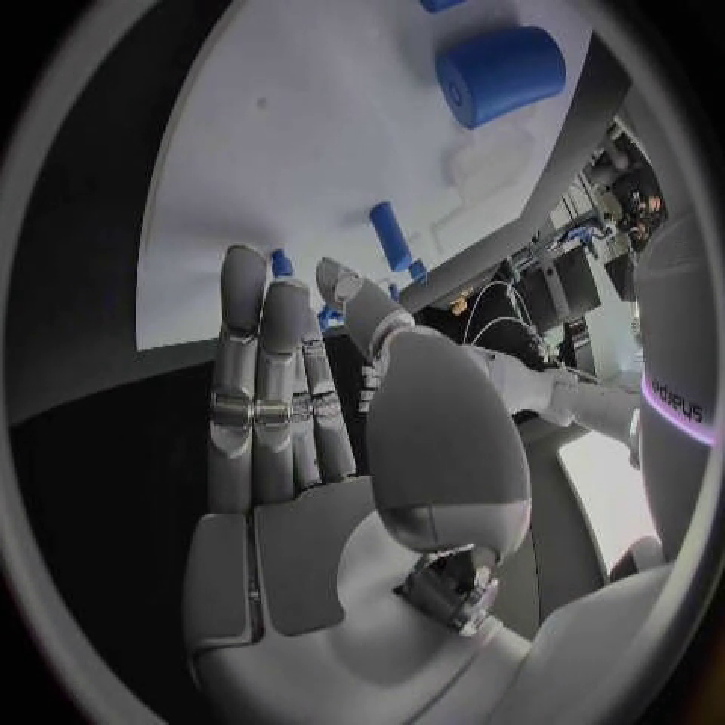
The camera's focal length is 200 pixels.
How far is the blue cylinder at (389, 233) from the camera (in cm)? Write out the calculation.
Physical span ≈ 4.1 cm
Opposite edges: (378, 204), (403, 268)
Span in the image = sqrt((403 - 378)^2 + (268 - 204)^2) = 69 px
Distance from the camera = focal length * physical span / span in the image = 200 * 4.1 / 69 = 11.9 cm
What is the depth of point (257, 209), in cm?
8.8
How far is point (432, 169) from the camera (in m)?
0.116
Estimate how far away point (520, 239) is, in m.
0.416
